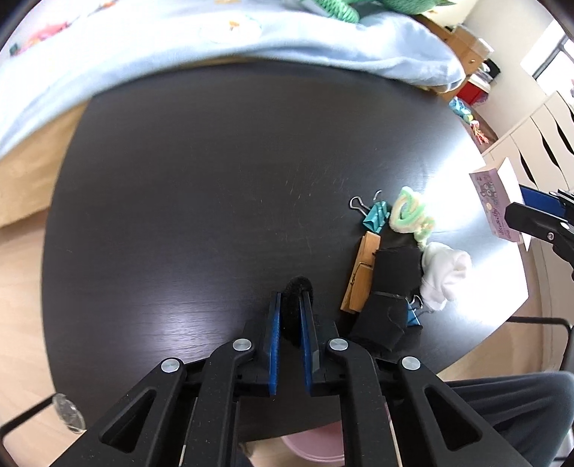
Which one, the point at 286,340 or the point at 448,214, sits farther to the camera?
the point at 448,214

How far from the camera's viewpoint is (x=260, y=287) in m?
0.151

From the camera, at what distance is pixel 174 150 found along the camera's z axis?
6.99 inches

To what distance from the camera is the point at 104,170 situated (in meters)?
0.160

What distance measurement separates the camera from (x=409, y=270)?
0.137 meters

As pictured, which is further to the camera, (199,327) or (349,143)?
(349,143)

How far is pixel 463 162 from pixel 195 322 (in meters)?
0.366

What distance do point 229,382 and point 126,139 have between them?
0.754 feet

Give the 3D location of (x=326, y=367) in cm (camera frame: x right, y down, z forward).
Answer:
(1.3, 4.5, 6.8)

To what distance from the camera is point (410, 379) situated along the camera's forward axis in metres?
0.055

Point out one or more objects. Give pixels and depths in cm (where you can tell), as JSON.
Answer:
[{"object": "black fuzzy disc", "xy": [297, 289]}, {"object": "pink bin", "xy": [313, 447]}, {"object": "dark table", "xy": [211, 195], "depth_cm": 16.8}]

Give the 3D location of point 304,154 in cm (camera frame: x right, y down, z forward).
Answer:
(1.5, -6.9, 19.5)

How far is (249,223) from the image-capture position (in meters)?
0.165

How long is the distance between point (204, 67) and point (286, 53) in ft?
0.356

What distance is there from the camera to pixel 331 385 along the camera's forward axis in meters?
0.063

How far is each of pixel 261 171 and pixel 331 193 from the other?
6.0 cm

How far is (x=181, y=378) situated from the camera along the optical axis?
6.0cm
